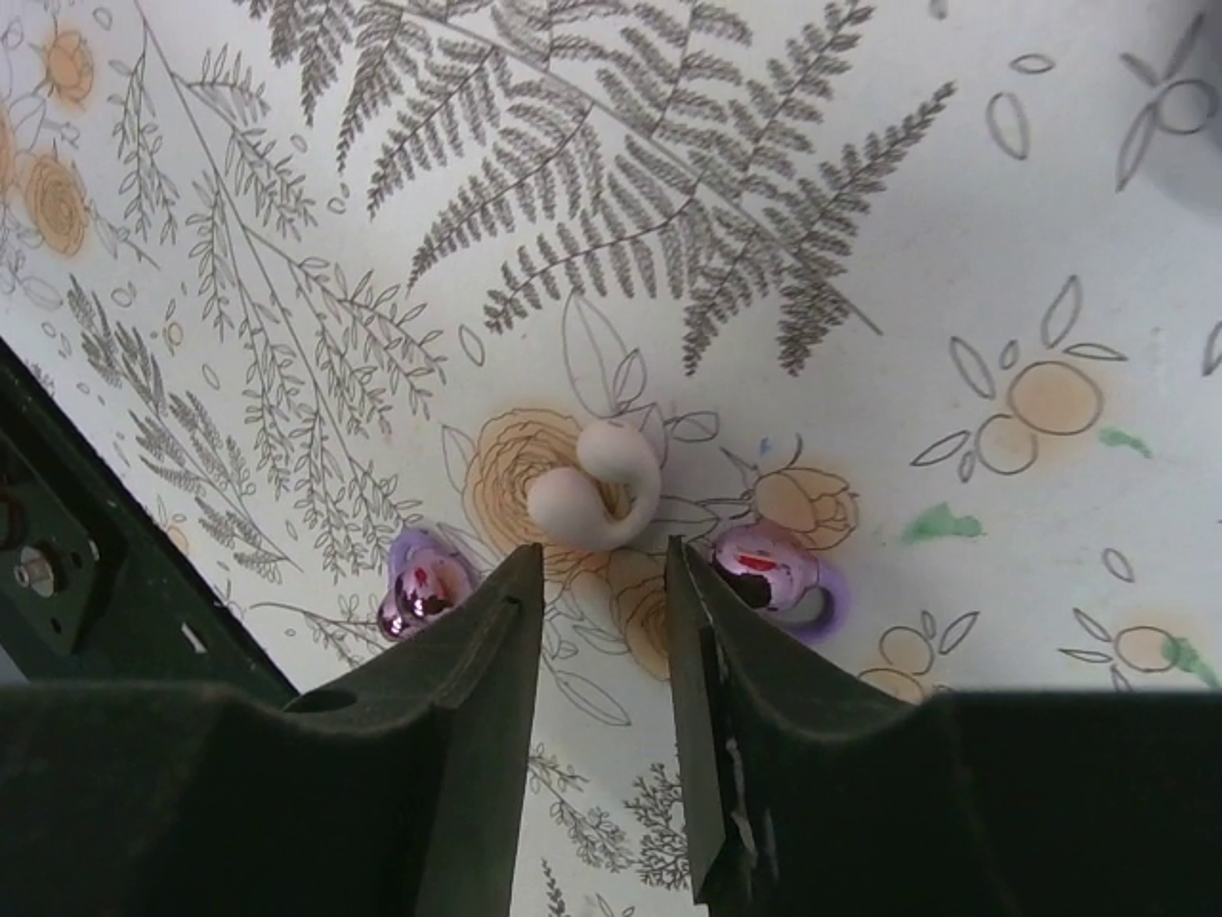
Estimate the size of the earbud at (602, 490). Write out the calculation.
Physical size ~ 2.8 cm
Edge pixels: (554, 541), (648, 443)
Size in the image = sqrt((648 - 554)**2 + (541 - 443)**2) = 136 px
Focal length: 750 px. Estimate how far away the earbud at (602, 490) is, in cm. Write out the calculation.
Depth = focal length * physical size / size in the image = 750 * 2.8 / 136 = 15.4 cm
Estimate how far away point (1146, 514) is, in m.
0.11
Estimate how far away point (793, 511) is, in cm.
13.9
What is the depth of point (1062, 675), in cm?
12.5
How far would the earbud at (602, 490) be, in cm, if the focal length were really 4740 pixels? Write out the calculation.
Depth = focal length * physical size / size in the image = 4740 * 2.8 / 136 = 97.6 cm
